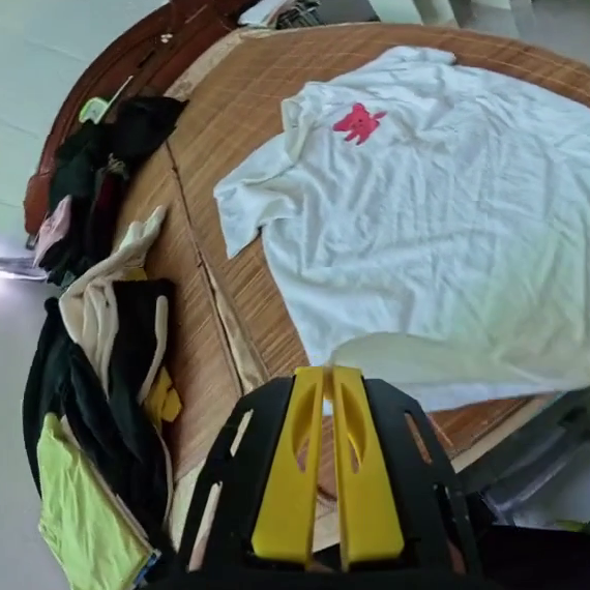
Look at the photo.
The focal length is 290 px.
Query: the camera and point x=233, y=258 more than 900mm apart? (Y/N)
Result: N
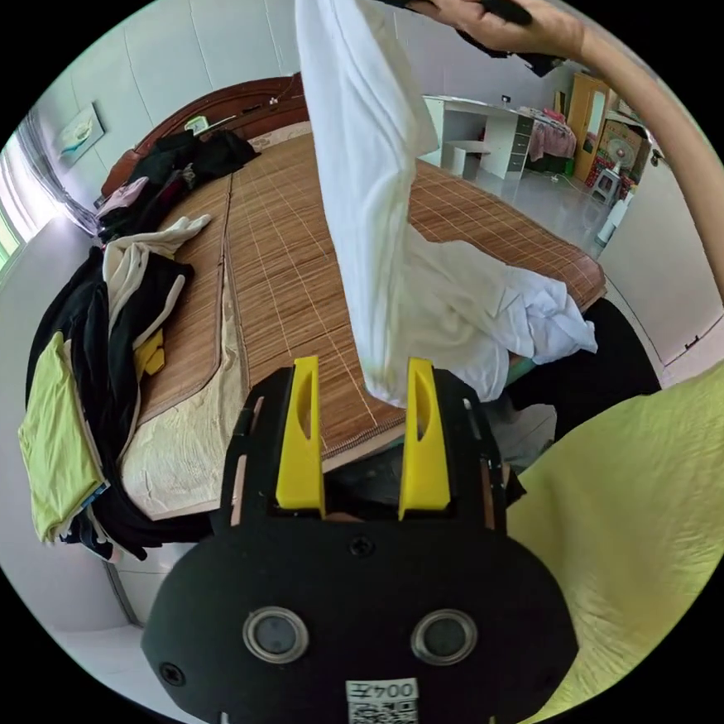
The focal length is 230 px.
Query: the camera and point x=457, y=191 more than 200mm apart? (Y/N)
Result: Y
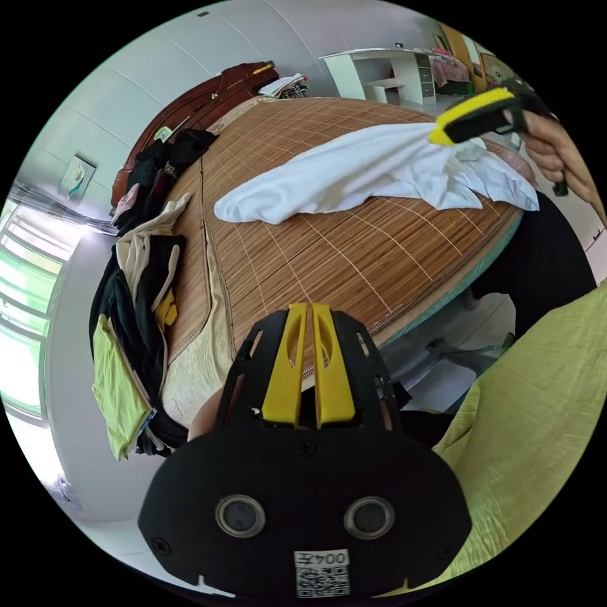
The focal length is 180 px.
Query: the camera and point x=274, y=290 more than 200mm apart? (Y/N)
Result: Y
